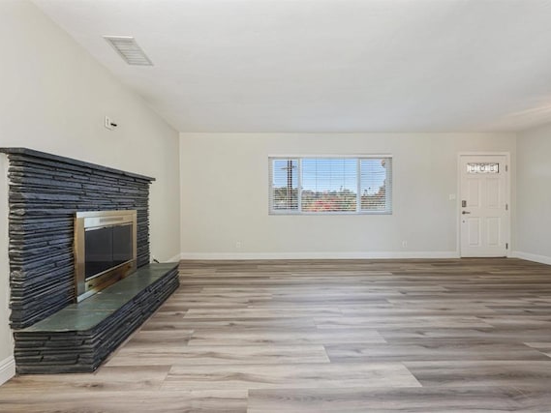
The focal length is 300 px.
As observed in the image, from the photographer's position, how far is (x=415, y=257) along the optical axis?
19.8 ft

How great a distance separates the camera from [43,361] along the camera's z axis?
1935mm

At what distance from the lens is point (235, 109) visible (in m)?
4.44

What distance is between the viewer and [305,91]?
3.70 metres

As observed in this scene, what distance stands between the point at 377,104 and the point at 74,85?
11.7 ft

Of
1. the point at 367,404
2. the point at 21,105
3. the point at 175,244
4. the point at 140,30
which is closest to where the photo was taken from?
the point at 367,404

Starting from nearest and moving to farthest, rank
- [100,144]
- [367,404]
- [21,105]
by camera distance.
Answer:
[367,404] < [21,105] < [100,144]

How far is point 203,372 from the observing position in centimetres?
197

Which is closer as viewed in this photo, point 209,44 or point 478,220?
point 209,44

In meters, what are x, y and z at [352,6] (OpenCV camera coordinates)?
(0.53, -1.40, 2.11)

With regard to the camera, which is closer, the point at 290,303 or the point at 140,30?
the point at 140,30

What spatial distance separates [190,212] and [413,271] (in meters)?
4.17

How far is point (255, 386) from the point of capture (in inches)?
71.8

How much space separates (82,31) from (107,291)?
218 centimetres

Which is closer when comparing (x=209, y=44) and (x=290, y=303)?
(x=209, y=44)

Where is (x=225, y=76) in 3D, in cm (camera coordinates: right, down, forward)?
(-54, -139, 325)

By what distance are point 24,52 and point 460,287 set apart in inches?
196

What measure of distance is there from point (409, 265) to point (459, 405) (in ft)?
13.0

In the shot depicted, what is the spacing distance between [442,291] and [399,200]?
2587mm

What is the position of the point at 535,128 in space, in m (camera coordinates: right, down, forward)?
(4.80, -1.45, 5.58)

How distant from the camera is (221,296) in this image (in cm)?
360

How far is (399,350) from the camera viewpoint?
2.26 metres

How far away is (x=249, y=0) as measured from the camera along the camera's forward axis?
2033 millimetres
